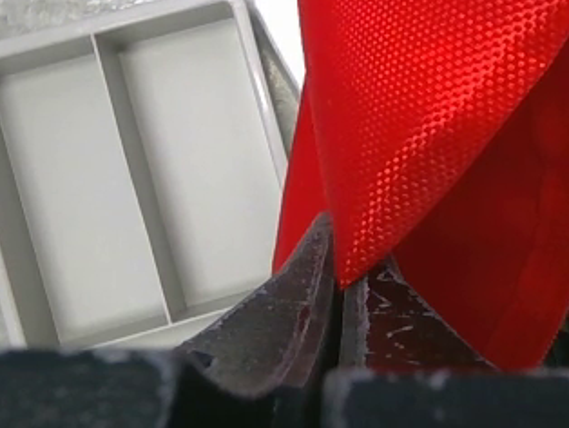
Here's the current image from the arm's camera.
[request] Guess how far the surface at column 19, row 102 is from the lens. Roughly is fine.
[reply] 37 cm
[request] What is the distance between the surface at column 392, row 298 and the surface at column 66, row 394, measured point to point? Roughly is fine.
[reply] 7 cm
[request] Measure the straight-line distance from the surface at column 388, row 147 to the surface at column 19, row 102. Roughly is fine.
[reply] 31 cm
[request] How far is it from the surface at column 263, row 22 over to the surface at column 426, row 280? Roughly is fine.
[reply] 21 cm
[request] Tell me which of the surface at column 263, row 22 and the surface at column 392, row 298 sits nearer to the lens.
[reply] the surface at column 392, row 298
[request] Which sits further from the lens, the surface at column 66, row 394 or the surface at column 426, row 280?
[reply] the surface at column 426, row 280
